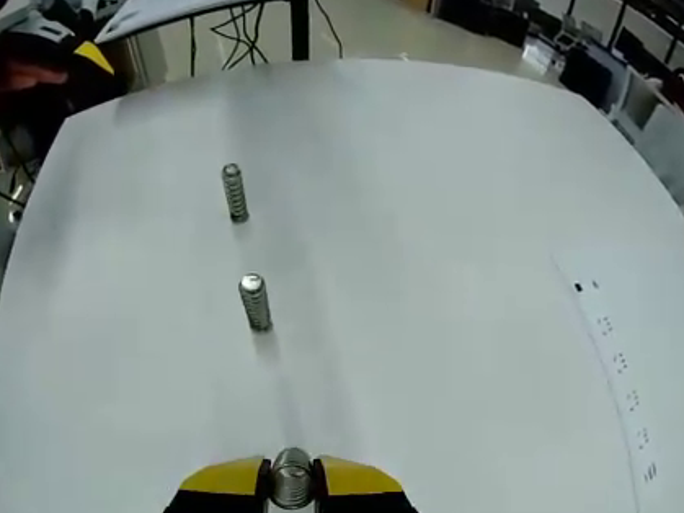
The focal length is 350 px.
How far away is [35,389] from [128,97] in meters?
0.459

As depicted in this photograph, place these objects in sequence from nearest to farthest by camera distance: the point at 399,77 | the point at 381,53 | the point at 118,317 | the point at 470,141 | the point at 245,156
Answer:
the point at 118,317
the point at 245,156
the point at 470,141
the point at 399,77
the point at 381,53

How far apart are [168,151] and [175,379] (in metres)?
0.266

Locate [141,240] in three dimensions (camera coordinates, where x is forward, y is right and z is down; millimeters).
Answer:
(269, -175, -19)

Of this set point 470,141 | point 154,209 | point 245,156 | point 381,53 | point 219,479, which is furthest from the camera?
point 381,53

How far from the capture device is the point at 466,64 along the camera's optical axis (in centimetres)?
273.6

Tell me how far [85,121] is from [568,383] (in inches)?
26.76

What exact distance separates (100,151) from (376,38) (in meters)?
3.220

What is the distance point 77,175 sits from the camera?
0.320 meters

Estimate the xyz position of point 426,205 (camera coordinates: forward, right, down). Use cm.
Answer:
(33.0, 8.3, -5.1)

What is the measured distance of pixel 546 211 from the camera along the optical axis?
35.9 cm

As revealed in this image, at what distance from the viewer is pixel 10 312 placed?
0.208 meters

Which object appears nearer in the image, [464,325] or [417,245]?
[464,325]

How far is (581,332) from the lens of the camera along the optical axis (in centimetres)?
26.8

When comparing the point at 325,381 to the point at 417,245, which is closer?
the point at 325,381

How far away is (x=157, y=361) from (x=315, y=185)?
0.211 m

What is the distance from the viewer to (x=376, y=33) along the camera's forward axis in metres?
2.927

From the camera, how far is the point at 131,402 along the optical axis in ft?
0.617

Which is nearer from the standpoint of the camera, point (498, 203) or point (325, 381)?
point (325, 381)

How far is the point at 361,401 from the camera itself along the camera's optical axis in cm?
21.3

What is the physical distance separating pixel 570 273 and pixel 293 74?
0.457 m

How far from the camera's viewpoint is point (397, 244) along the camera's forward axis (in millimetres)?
294

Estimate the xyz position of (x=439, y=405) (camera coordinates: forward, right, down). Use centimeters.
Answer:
(21.6, 7.1, 9.9)
